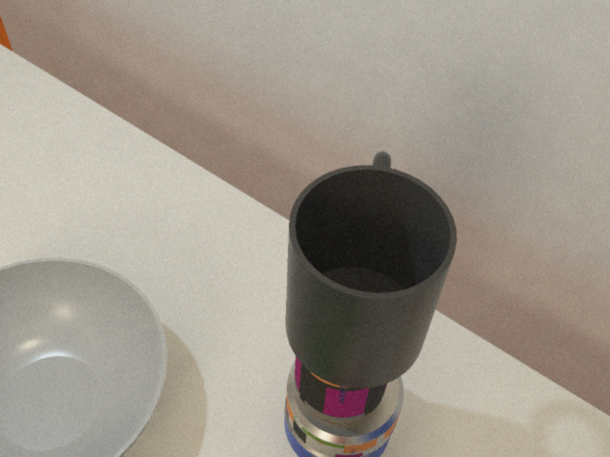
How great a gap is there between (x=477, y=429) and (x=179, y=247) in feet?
1.009

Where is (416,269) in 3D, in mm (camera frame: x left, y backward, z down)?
(-62, -410, 23)

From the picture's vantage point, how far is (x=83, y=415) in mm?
576

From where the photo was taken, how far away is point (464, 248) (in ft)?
2.431

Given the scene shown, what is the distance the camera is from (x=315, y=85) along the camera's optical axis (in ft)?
2.364

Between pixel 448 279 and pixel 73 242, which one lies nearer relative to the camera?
pixel 73 242

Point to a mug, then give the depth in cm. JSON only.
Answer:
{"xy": [365, 252], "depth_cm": 42.9}

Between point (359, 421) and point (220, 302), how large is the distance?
7.48 inches

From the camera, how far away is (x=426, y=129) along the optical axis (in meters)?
0.666

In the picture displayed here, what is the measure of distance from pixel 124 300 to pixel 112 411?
0.087 m

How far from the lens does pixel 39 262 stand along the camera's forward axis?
593 mm

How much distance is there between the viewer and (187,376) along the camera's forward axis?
1.992 ft

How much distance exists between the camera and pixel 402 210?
389 millimetres

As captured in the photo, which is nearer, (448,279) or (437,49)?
(437,49)

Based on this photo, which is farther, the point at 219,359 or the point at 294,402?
the point at 219,359

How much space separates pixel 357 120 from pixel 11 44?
0.619 meters

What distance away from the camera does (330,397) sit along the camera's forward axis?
48.2 centimetres

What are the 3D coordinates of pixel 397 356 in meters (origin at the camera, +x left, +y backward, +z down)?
(-0.048, -0.378, 0.066)
